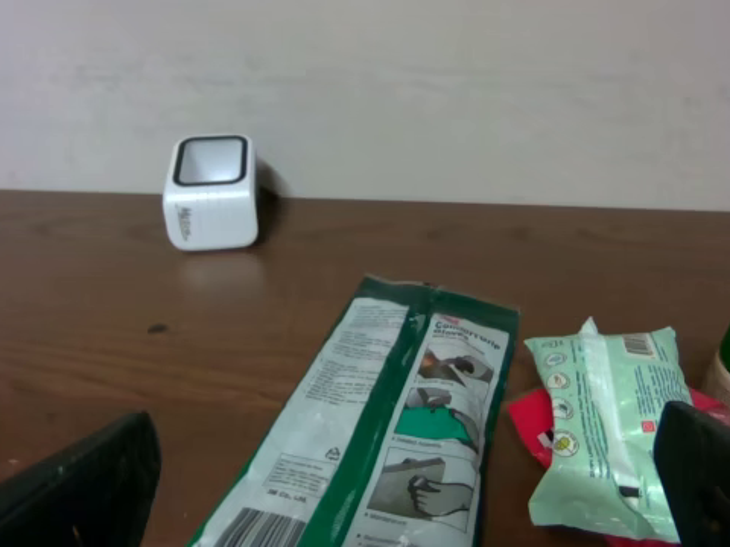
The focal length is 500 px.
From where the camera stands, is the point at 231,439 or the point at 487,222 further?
the point at 487,222

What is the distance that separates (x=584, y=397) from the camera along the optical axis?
233 millimetres

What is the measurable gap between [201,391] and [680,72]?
1.780 ft

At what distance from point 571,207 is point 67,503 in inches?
23.60

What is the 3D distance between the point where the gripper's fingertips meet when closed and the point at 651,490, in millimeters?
164

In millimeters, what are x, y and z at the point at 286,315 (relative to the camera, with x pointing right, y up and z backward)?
(-64, -35, -417)

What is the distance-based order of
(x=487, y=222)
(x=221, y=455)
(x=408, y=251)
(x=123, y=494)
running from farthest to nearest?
(x=487, y=222) → (x=408, y=251) → (x=221, y=455) → (x=123, y=494)

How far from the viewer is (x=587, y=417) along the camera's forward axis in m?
0.226

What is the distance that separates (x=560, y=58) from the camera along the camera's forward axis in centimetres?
49.4

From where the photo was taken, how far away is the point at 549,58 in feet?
1.626

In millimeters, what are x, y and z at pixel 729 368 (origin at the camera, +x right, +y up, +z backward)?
(200, -52, -256)

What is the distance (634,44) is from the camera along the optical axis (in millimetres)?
478

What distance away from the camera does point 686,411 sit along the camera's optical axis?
0.279 ft

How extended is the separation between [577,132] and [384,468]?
43.8 cm

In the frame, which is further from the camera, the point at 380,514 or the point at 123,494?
the point at 380,514

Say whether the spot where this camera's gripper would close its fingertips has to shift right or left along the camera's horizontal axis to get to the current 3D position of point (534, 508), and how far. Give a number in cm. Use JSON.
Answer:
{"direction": "right", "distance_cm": 6.8}

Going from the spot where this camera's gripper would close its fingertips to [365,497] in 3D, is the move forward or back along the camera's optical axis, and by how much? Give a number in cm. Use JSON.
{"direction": "forward", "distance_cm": 15.6}

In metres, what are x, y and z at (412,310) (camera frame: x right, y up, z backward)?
(0.040, -0.030, -0.403)

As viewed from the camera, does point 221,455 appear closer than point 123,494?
No

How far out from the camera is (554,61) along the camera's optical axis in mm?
497

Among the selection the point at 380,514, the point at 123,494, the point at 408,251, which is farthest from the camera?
the point at 408,251

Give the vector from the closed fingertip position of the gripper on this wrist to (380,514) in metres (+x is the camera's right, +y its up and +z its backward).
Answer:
(0.002, -0.083, -0.146)

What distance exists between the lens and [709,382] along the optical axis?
0.894ft

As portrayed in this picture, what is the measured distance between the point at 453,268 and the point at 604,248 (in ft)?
0.551

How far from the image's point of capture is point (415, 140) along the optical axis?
561 mm

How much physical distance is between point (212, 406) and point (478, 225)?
1.137 feet

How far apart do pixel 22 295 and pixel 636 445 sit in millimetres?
493
